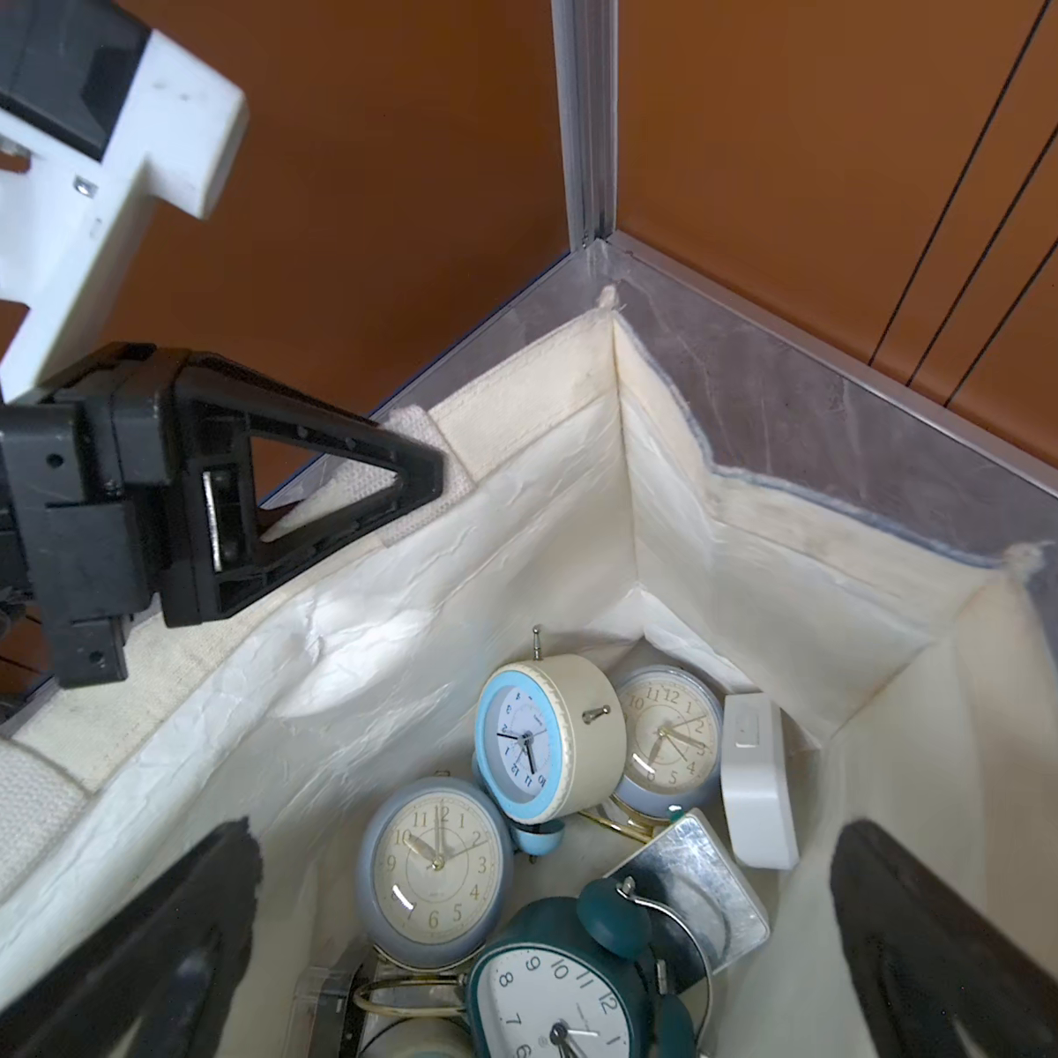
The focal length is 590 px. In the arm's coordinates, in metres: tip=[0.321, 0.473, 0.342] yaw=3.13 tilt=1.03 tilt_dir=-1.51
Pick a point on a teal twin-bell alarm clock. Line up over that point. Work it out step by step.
Teal twin-bell alarm clock: at (571, 994)
Going straight down, the gripper lands at: (601, 899)
Error right in the image ≈ -0.015 m
Error up in the image ≈ -0.034 m
Image right, in the arm's axes = (cos(yaw), sin(yaw)) = (cos(3.13), sin(3.13)) = (-1.000, 0.012)
Image up, in the arm's axes = (-sin(yaw), cos(yaw)) = (-0.012, -1.000)
Move = error right · image right + error up · image up = -0.015 · (-1.000, 0.012) + (-0.034) · (-0.012, -1.000) = (0.015, 0.034) m
New position = tip + move = (0.321, 0.473) + (0.015, 0.034) = (0.336, 0.507) m
Distance to move = √(0.015² + 0.034²) = 0.037 m
Lined up before moving (within 0.02 m)? 0.037 ≥ 0.02, so no
